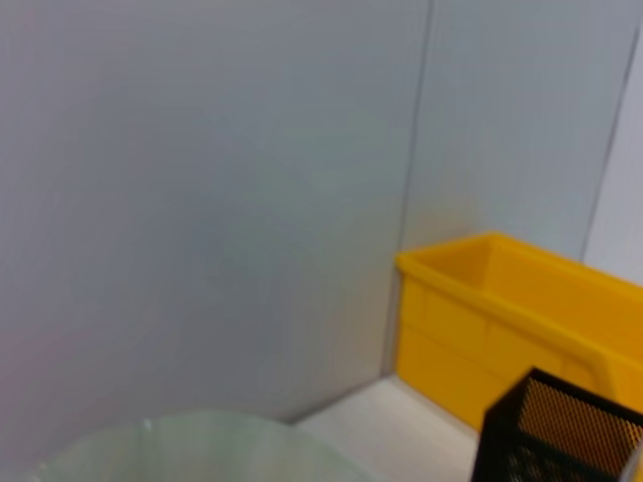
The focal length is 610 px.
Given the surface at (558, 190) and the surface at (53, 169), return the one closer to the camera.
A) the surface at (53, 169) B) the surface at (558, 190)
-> A
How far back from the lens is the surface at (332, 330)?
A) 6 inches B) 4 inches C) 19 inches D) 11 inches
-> C
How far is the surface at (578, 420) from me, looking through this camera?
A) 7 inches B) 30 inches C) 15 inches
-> C
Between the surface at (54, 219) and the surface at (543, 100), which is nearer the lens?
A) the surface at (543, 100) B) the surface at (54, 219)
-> B
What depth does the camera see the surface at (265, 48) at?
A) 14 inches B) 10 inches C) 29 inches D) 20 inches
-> A
